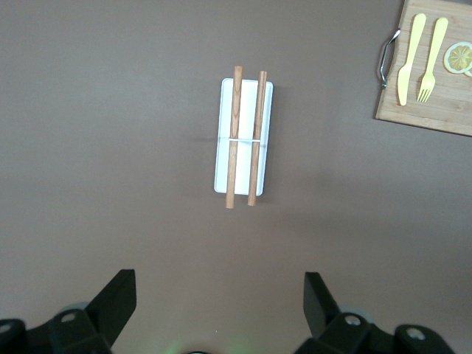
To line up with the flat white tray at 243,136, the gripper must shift right.
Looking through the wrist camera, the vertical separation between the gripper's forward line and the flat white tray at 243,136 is 11.0cm up.
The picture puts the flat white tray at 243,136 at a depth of 53.4cm.
